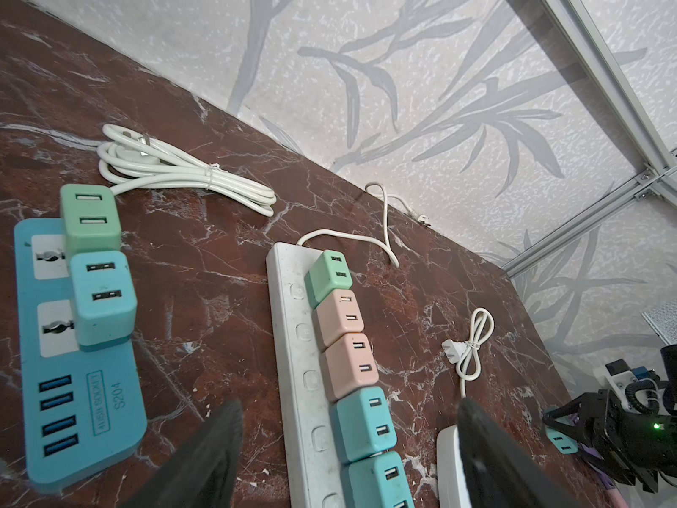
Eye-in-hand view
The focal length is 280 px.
farther from camera: pixel 552,343 than the blue power strip at pixel 76,396?
[A] Yes [B] No
A

What distance is pixel 410,331 from the camera at?
[A] 23 inches [B] 16 inches
B

Range to pixel 83,331?
[A] 1 inch [B] 14 inches [C] 3 inches [D] 6 inches
D

The blue power strip at pixel 76,396 is how far from pixel 410,331?
[A] 14 inches [B] 26 inches
A

distance camera pixel 354,66
[A] 12 inches [B] 18 inches
B

